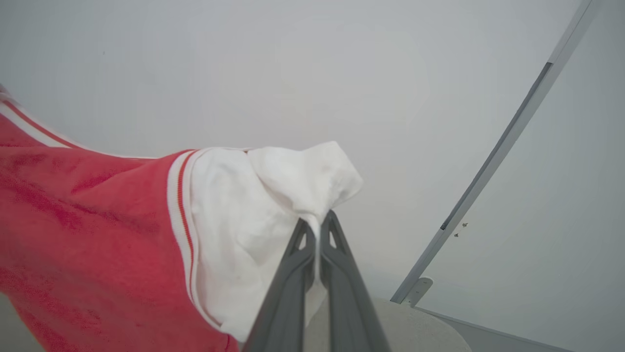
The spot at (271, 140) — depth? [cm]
50.4

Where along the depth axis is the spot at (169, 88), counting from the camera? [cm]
49.6

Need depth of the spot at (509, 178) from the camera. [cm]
48.2

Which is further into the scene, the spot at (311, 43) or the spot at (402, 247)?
spot at (402, 247)

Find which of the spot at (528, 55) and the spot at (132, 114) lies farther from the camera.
spot at (132, 114)

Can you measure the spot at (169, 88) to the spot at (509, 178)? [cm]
72.7

